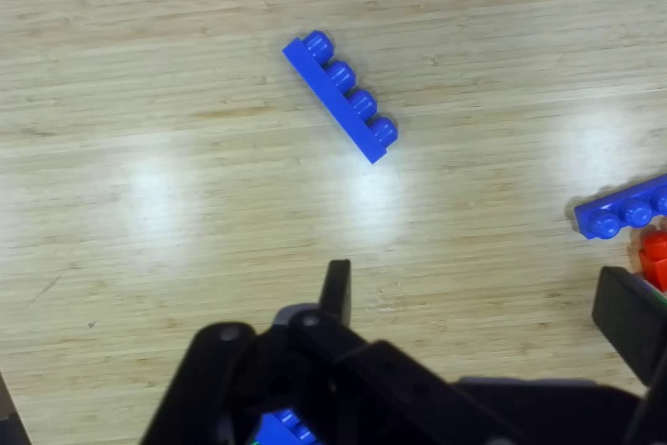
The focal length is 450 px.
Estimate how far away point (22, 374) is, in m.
0.521
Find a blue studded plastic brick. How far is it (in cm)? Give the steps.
Position in the image: (330, 78)
Opposite edges: (301, 39), (385, 150)
Apparent span = sqrt((385 - 301)^2 + (150 - 39)^2) = 139 px
Physical span: about 12.1 cm
Depth = focal length * physical span / apparent span = 450 * 12.1 / 139 = 39.2 cm
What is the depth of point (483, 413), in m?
0.076
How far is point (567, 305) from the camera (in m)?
0.514
